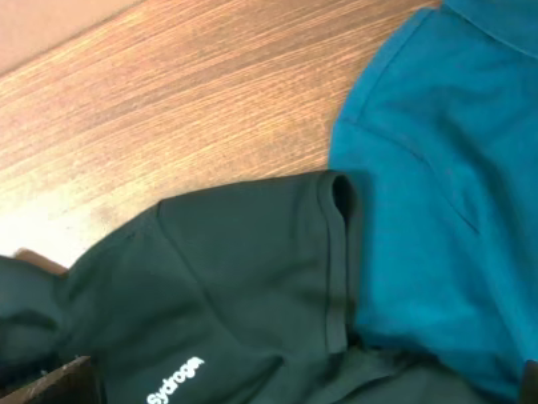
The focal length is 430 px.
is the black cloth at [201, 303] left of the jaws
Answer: yes
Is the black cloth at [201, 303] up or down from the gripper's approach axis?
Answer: down
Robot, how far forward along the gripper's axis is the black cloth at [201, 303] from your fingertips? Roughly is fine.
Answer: around 0.22 m
